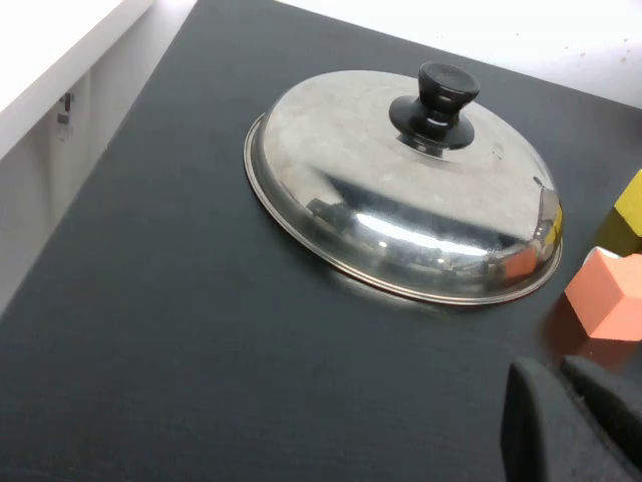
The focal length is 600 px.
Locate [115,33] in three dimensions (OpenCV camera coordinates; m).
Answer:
(-0.187, -0.201, 0.568)

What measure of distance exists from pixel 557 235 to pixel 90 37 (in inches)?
15.98

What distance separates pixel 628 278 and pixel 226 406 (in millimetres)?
220

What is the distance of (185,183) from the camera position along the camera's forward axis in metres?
0.348

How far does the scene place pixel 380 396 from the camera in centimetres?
26.8

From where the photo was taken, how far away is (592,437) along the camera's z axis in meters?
0.082

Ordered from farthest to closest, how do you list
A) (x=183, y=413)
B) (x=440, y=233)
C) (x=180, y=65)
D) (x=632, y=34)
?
1. (x=632, y=34)
2. (x=180, y=65)
3. (x=440, y=233)
4. (x=183, y=413)

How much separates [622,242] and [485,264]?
0.498 feet

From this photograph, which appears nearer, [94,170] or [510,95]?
[94,170]

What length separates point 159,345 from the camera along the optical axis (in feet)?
0.845

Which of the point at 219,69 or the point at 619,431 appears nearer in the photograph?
the point at 619,431

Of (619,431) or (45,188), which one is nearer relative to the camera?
(619,431)

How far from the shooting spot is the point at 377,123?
367 millimetres

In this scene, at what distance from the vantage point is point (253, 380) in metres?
0.256

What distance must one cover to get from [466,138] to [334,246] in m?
0.115

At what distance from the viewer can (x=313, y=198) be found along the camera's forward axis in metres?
0.330

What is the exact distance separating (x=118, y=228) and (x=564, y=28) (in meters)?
0.529

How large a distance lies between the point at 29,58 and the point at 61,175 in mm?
242

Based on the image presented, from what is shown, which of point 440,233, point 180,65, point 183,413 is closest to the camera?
point 183,413

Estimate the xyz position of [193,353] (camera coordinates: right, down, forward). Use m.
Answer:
(-0.053, 0.045, 0.259)

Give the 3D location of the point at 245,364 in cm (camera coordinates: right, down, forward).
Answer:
(-3.1, 5.0, 26.2)

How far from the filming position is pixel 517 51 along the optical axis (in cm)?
64.9

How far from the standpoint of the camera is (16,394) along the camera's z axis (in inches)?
8.86
